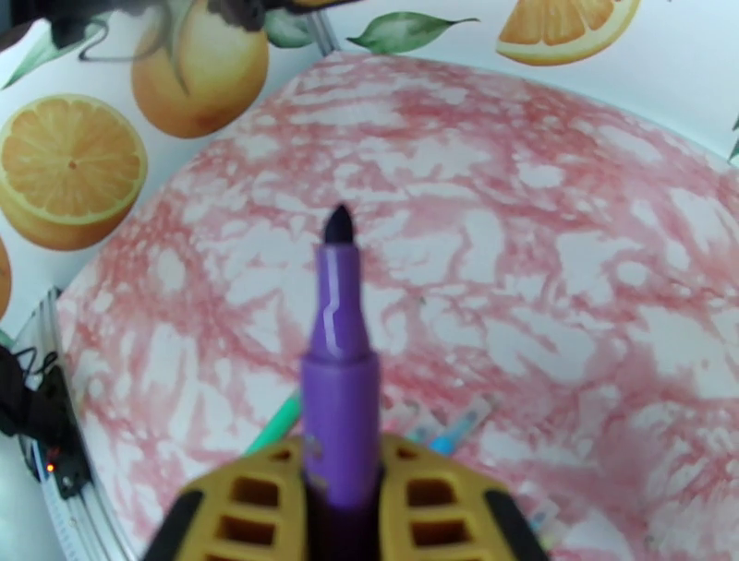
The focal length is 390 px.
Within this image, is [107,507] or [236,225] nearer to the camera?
[107,507]

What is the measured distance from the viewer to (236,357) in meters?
0.32

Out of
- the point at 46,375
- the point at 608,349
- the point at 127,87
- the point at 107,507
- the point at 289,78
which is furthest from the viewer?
the point at 289,78

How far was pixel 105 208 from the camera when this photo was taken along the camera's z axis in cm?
58.1

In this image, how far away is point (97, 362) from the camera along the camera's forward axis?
38.7 cm

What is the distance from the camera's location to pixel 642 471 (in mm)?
162

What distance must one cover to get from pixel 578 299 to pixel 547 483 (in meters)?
0.14

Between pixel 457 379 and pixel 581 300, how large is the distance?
0.11 m

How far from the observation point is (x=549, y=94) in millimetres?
397

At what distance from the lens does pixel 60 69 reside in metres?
0.41

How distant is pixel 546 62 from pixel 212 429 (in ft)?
1.89

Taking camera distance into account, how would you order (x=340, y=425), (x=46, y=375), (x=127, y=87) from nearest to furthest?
(x=340, y=425) → (x=46, y=375) → (x=127, y=87)

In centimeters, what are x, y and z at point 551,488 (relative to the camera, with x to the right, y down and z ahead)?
(12.8, 14.0, 18.4)

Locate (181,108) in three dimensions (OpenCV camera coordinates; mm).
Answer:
(-300, -282, 598)

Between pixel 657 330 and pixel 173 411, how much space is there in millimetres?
416

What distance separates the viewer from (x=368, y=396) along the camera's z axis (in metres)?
0.06

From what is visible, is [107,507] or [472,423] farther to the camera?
[107,507]

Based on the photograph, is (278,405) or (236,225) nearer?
(278,405)

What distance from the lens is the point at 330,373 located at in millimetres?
62

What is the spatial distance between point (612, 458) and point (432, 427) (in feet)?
0.43

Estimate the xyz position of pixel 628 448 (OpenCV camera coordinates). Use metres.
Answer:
(0.184, 0.120, 0.176)

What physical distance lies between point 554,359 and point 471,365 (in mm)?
61

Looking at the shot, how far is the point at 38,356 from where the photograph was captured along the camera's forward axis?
1.462ft
